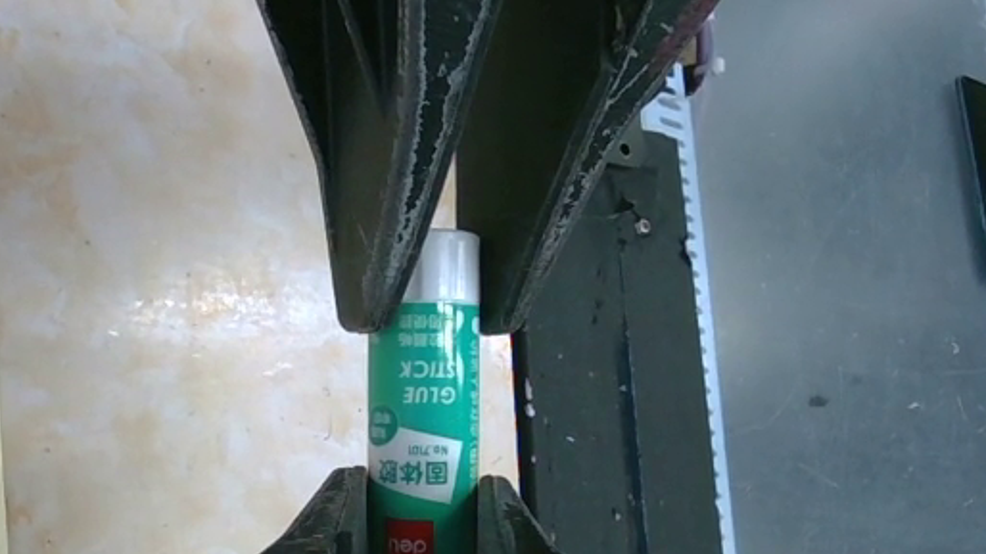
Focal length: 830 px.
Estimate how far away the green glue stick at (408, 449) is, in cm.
14.0
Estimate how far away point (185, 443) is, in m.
0.30
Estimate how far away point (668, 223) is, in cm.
44.5
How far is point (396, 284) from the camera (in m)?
0.13
